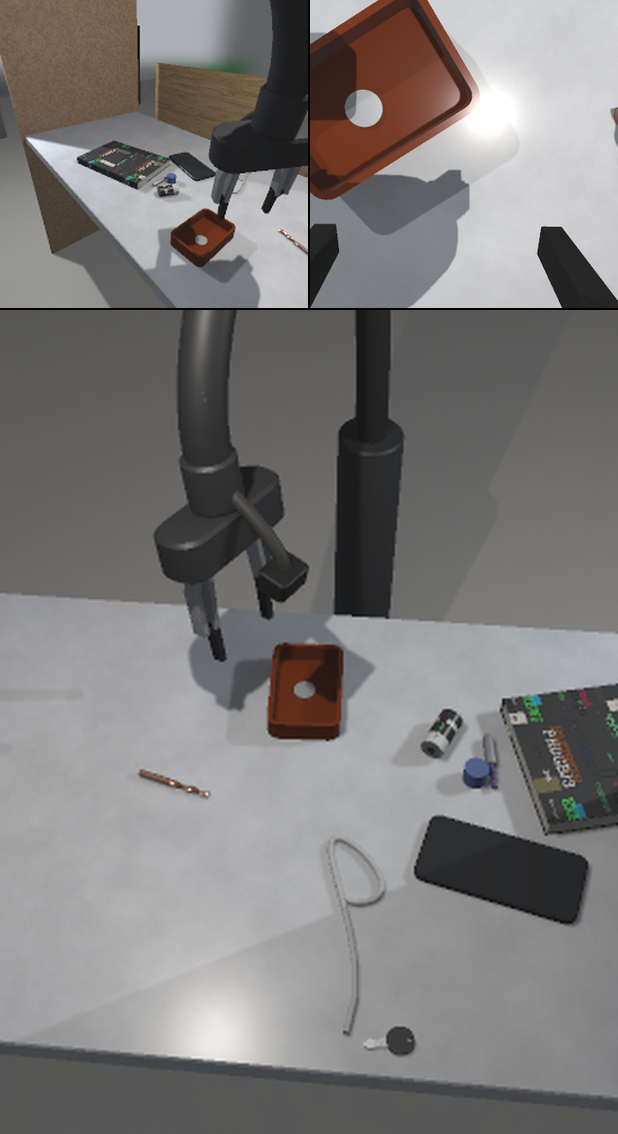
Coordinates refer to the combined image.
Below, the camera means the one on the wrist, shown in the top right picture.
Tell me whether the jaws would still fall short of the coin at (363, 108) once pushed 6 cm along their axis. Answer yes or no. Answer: yes
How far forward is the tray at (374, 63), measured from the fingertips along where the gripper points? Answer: Around 10.8 cm forward.
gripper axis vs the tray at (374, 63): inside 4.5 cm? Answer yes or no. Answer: no
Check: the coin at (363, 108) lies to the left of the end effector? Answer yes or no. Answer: yes
